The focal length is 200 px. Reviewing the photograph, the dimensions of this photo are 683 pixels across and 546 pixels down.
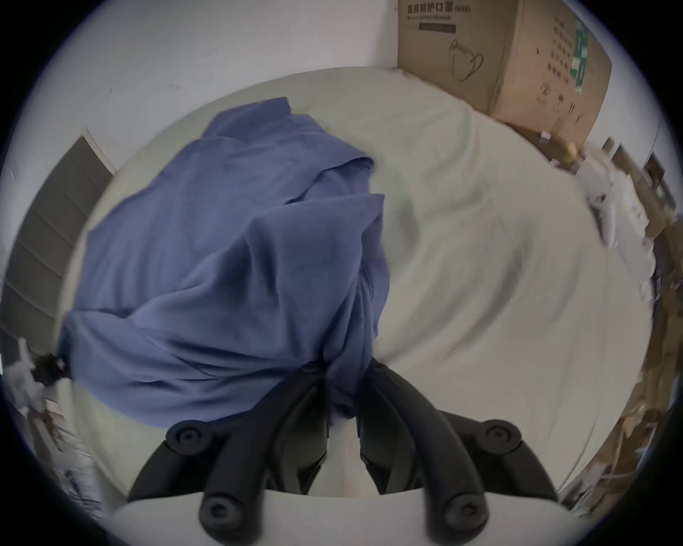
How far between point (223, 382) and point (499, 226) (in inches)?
10.09

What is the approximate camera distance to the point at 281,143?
0.209 m

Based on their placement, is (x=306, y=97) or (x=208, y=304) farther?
(x=306, y=97)

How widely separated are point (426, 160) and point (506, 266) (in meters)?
0.135

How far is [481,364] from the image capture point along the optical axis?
0.101m

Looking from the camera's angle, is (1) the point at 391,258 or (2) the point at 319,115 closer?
(1) the point at 391,258

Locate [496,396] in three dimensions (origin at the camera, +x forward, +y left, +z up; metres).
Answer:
(0.090, -0.101, -0.080)

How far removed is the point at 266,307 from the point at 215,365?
6.1 cm

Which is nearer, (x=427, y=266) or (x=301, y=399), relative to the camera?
(x=301, y=399)

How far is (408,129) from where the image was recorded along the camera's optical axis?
217mm

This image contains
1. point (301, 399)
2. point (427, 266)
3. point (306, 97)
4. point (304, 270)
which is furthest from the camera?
point (306, 97)

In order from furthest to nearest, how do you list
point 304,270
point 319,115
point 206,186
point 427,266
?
point 319,115, point 206,186, point 427,266, point 304,270

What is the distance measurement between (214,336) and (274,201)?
12.3 centimetres

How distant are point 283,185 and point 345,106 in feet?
0.738

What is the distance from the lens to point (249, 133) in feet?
0.726

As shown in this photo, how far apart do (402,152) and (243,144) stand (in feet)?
0.675

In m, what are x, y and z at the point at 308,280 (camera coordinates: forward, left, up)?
(0.105, 0.017, -0.004)

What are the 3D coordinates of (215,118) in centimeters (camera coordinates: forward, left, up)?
(23.5, 21.6, 26.7)

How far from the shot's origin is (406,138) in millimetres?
206

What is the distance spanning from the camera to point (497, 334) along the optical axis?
10.7cm

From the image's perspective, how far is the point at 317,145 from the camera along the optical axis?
0.197 metres

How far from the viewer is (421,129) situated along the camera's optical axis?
0.715 feet

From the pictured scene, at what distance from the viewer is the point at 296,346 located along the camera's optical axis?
0.105 metres
